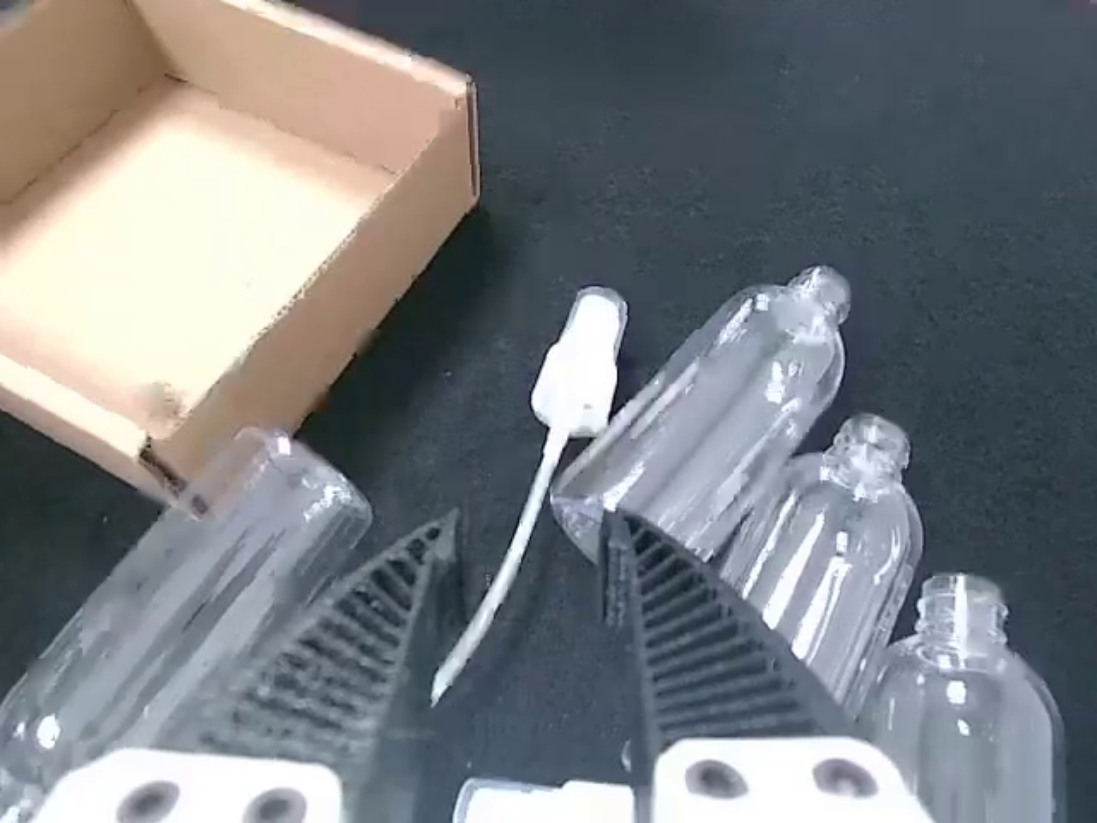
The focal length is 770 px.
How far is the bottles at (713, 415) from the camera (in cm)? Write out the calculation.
Physical span ~ 4.1 cm
Edges: (662, 368), (777, 474)
Apparent span = sqrt((777 - 662)**2 + (474 - 368)**2) = 156 px
Depth = focal length * physical span / apparent span = 770 * 4.1 / 156 = 20.2 cm
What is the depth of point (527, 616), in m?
0.206
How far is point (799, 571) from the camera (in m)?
0.181
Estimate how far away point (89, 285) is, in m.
0.255
